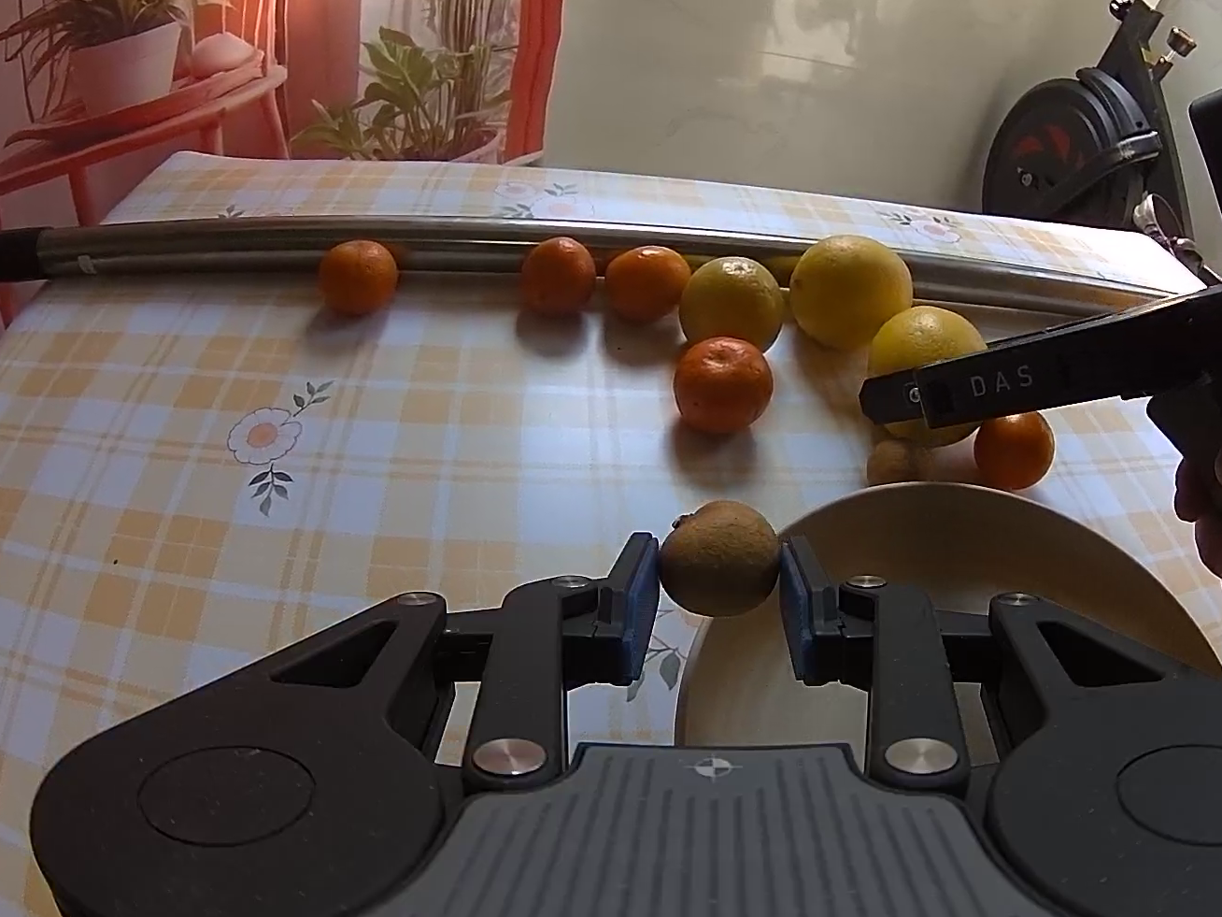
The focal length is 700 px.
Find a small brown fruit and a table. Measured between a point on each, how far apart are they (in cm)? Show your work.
Small brown fruit: at (719, 558), depth ≈ 13.9 cm
Table: at (168, 465), depth ≈ 20.6 cm
Gap across the image ≈ 21.0 cm
Depth gap = 20.6 - 13.9 = 6.7 cm
Straight-line distance = sqrt(gap across the image^2 + depth gap^2) = sqrt(21.0^2 + 6.7^2) = 22.0 cm
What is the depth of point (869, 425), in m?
0.305
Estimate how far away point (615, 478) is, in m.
0.254
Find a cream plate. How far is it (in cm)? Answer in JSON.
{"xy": [1028, 558], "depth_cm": 23.8}
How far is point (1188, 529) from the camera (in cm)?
28.6
